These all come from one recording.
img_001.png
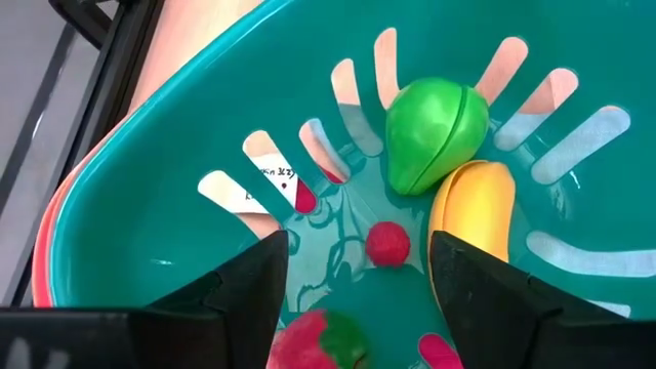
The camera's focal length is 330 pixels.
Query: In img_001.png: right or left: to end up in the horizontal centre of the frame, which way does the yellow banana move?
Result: left
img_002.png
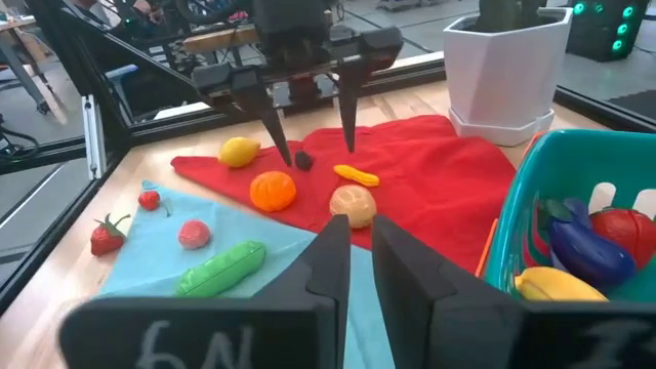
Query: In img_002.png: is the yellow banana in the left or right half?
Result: right
